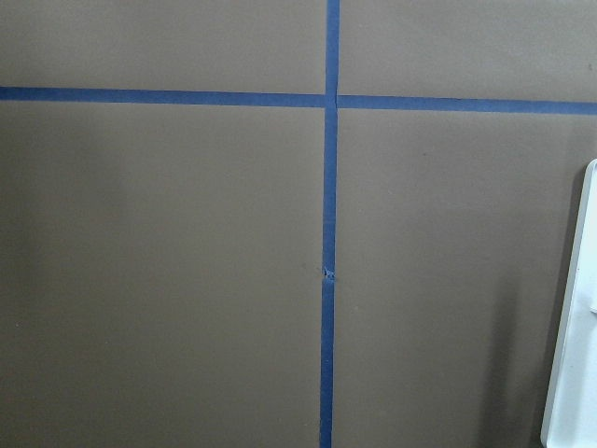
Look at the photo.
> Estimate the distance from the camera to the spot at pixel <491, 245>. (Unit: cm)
34.3 cm
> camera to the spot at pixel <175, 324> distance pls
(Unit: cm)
33.4 cm
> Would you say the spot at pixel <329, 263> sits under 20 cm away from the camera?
no
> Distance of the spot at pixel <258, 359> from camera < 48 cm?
yes
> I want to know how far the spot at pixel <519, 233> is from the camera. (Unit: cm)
34.4 cm
